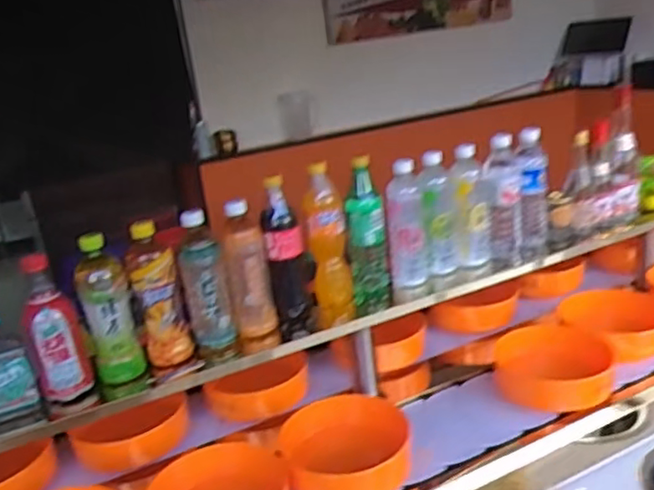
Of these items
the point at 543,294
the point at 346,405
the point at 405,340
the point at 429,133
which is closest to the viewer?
the point at 346,405

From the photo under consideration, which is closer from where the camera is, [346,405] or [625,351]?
[346,405]

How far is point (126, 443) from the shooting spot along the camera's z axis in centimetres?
109.0

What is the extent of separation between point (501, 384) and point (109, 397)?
656mm

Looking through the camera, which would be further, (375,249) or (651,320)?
(651,320)

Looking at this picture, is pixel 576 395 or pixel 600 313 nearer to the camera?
pixel 576 395

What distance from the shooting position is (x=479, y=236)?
114.0 centimetres

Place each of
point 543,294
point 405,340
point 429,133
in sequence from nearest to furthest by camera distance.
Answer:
point 429,133
point 405,340
point 543,294

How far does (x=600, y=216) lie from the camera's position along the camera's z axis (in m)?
1.248

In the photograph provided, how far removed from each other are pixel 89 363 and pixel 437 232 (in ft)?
2.017

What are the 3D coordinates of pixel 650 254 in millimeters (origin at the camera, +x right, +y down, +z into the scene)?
(727, 22, 1385)

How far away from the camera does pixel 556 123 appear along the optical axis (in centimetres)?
116.4

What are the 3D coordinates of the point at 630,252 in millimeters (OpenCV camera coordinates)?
(723, 19, 1469)

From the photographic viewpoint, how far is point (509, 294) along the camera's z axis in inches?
52.06

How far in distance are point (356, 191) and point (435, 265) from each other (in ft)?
0.710

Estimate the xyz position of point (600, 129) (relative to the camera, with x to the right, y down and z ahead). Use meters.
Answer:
(0.544, -0.230, 1.223)

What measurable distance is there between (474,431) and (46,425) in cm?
66.1

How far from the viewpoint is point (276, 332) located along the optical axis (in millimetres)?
1008

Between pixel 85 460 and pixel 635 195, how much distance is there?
119.3cm

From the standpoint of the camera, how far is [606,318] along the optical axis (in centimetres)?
118.6

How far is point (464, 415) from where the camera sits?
1040mm

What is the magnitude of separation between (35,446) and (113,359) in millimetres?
277

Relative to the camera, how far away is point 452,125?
3.635 ft
